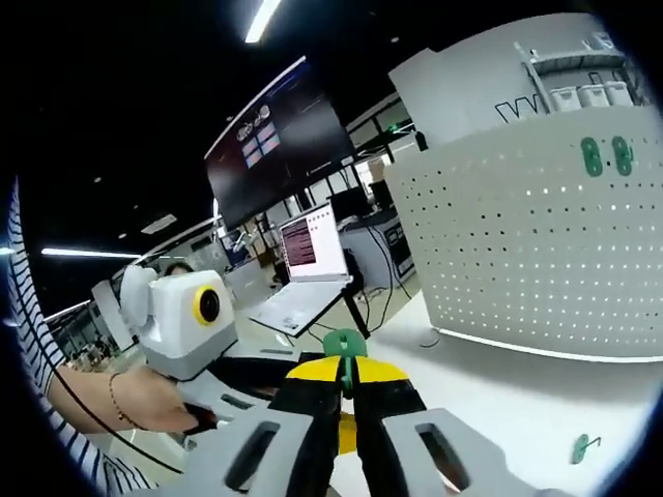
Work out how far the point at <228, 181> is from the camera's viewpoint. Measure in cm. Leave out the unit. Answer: 69.5
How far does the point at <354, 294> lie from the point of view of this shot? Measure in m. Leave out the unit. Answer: 2.705
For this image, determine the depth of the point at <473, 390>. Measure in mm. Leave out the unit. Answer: 266
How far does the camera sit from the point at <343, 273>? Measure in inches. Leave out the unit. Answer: 26.1
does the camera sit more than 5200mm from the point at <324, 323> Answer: Nope.
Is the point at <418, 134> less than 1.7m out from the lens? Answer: Nope.
